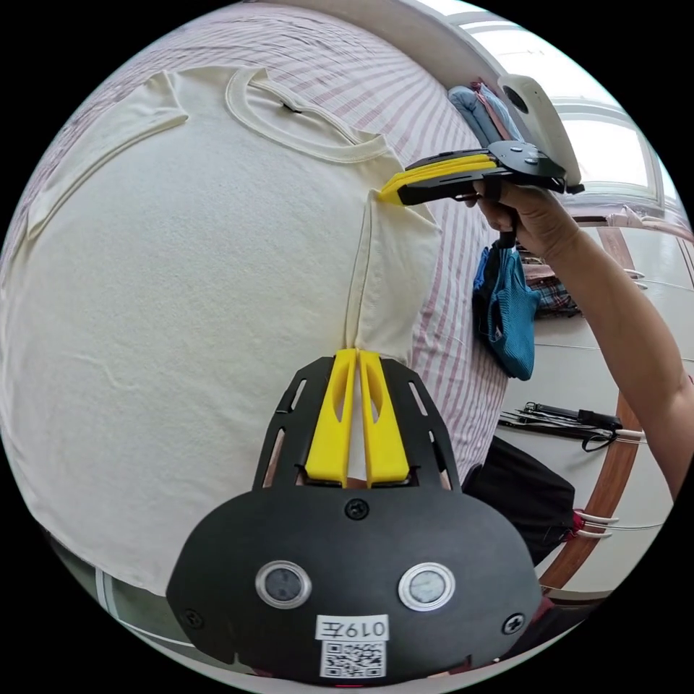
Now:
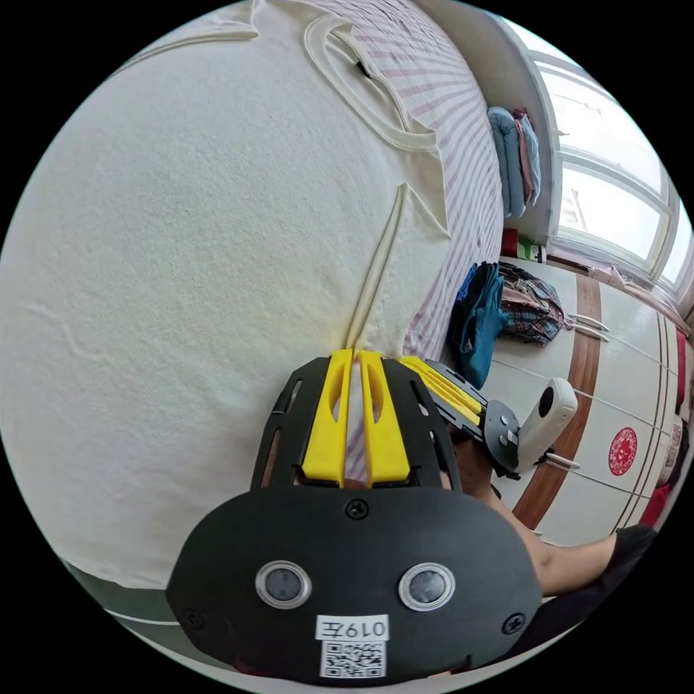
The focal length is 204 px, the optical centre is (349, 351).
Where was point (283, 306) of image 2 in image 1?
[269, 331]
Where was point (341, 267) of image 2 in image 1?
[318, 286]
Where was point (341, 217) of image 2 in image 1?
[306, 244]
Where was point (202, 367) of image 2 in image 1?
[210, 390]
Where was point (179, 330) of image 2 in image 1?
[188, 363]
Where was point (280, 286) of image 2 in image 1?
[262, 315]
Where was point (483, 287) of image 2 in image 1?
[499, 268]
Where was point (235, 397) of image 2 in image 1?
[242, 413]
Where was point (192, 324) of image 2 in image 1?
[197, 357]
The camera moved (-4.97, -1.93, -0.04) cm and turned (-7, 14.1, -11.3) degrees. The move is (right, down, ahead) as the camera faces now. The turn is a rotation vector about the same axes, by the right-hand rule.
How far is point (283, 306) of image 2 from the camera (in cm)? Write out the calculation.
In image 1: (269, 331)
Lens distortion: small
Without the rotation = (269, 331) rotated by (7, -14.1, 11.3) degrees = (210, 277)
Shift in x = 210 - 283 = -73 px
Pixels from centre = 210 - 349 = -139 px
Depth = (focal length * move right - pixels from centre * move ahead) / shift = (204 * (-4.97) - (-139) * (-0.04)) / (-73) = (-1013.88 - 5.56) / (-73) = -1019.44 / (-73) = 14.0 cm
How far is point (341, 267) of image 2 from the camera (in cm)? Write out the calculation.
In image 1: (318, 286)
Lens distortion: small
Without the rotation = (318, 286) rotated by (7, -14.1, 11.3) degrees = (279, 241)
Shift in x = 279 - 341 = -62 px
Pixels from centre = 279 - 349 = -70 px
Depth = (focal length * move right - pixels from centre * move ahead) / shift = (204 * (-4.97) - (-70) * (-0.04)) / (-62) = (-1013.88 - 2.8) / (-62) = -1016.68 / (-62) = 16.4 cm
